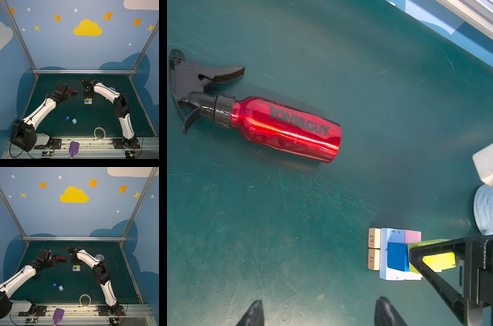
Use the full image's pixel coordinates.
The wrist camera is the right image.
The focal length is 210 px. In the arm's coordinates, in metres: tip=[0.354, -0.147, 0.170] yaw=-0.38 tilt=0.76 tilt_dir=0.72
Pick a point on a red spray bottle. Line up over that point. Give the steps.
Red spray bottle: at (282, 128)
Going straight down, the gripper lands at: (260, 262)
Error right in the picture ≈ 0.008 m
Error up in the picture ≈ 0.128 m
Picture right, in the arm's axes = (cos(yaw), sin(yaw)) = (cos(-0.38), sin(-0.38)) = (0.929, -0.371)
Picture up, in the arm's axes = (-sin(yaw), cos(yaw)) = (0.371, 0.929)
Move = error right * picture right + error up * picture up = 0.008 * (0.929, -0.371) + 0.128 * (0.371, 0.929) = (0.055, 0.116) m
Target = tip + move = (0.354, -0.147) + (0.055, 0.116) = (0.409, -0.031) m
Length of the move = sqrt(0.055^2 + 0.116^2) = 0.128 m
Already lined up (within 0.02 m)? 0.128 >= 0.02, so no
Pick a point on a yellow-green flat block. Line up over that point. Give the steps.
Yellow-green flat block: at (438, 260)
Going straight down, the gripper lands at: (260, 262)
Error right in the picture ≈ 0.174 m
Error up in the picture ≈ 0.002 m
Picture right, in the arm's axes = (cos(yaw), sin(yaw)) = (cos(-0.38), sin(-0.38)) = (0.929, -0.371)
Picture up, in the arm's axes = (-sin(yaw), cos(yaw)) = (0.371, 0.929)
Move = error right * picture right + error up * picture up = 0.174 * (0.929, -0.371) + 0.002 * (0.371, 0.929) = (0.162, -0.063) m
Target = tip + move = (0.354, -0.147) + (0.162, -0.063) = (0.516, -0.210) m
Length of the move = sqrt(0.162^2 + (-0.063)^2) = 0.174 m
Already lined up (within 0.02 m)? 0.174 >= 0.02, so no
